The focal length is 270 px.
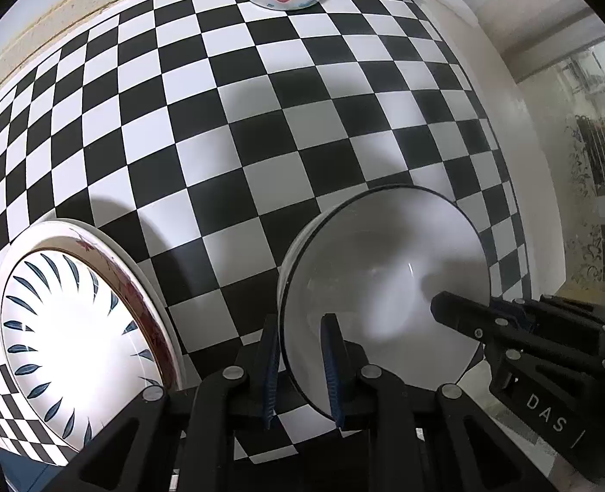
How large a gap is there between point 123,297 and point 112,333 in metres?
0.04

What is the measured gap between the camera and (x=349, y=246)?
149 millimetres

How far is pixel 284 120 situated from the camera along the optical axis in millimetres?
176

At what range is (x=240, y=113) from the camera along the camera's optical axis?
17.0 centimetres

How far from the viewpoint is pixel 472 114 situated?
0.21 m

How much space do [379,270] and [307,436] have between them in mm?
152

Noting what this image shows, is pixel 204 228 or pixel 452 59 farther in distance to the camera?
pixel 452 59

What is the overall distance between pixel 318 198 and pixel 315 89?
8.8 centimetres

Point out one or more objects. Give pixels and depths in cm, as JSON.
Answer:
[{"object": "white bowl", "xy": [383, 286], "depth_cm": 15.3}, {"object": "checkered tablecloth", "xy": [253, 131], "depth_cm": 17.2}]

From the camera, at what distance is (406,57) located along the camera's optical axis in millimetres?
195

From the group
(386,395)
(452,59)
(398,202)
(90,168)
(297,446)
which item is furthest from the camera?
(452,59)

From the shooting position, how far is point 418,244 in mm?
139

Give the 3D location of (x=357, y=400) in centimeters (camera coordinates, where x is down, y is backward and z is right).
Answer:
(4.4, -6.5, 1.6)

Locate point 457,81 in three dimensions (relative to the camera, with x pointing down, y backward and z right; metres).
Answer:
(-0.177, -0.206, 0.166)

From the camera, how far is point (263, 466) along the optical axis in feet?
0.56

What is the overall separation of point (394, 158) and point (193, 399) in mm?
200

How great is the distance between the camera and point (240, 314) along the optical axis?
0.17 metres

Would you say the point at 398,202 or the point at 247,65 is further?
the point at 247,65
